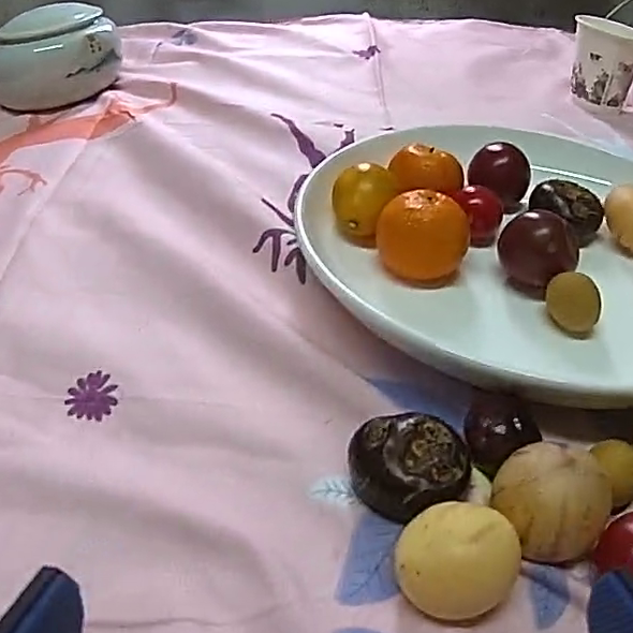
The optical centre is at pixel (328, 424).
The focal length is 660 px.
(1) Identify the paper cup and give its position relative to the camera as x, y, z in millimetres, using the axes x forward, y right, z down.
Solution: (491, 244, -295)
